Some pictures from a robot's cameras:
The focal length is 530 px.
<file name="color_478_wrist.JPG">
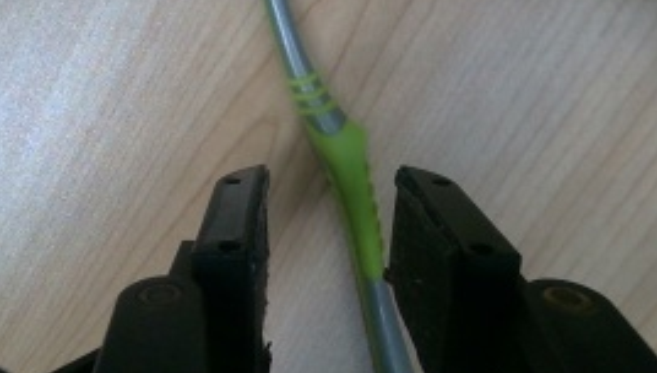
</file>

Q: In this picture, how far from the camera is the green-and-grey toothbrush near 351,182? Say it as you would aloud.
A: twelve centimetres
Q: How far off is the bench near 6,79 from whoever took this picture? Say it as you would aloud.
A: eleven centimetres
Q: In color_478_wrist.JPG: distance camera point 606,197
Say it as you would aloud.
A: fourteen centimetres
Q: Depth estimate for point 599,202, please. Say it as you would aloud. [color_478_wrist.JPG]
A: fourteen centimetres
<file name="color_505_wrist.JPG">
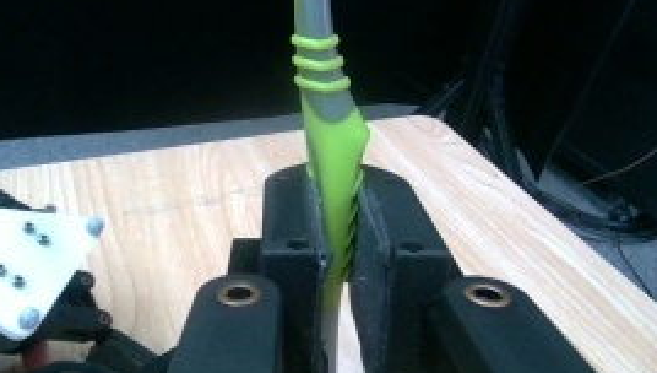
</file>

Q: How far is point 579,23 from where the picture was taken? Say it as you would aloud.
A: one hundred thirty-eight centimetres
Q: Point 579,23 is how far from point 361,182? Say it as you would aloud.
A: one hundred forty-seven centimetres
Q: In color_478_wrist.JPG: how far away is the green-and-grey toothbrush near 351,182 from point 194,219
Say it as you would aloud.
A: four centimetres
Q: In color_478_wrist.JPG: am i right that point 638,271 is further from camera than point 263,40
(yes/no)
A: yes
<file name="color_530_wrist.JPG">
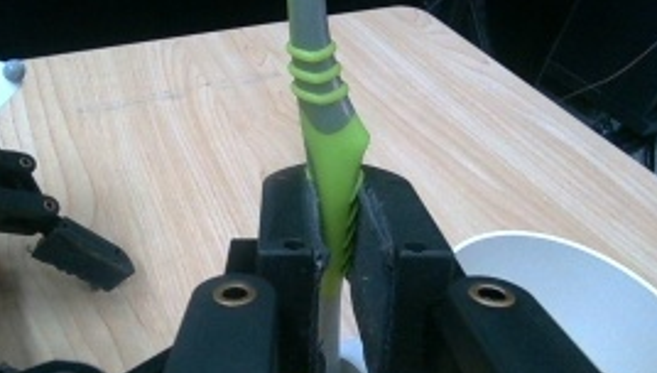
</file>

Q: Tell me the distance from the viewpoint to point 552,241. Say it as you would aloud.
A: seventeen centimetres
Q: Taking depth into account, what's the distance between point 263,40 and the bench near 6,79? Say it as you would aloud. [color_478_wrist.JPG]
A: six centimetres
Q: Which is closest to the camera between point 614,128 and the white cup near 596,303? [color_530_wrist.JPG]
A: the white cup near 596,303
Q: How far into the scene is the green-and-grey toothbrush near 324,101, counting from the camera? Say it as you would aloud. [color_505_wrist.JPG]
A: nine centimetres
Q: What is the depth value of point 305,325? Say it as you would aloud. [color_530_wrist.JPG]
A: eight centimetres
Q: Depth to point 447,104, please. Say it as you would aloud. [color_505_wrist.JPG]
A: one hundred forty-nine centimetres
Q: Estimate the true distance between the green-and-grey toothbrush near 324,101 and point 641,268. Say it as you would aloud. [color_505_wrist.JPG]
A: one hundred fifty-two centimetres
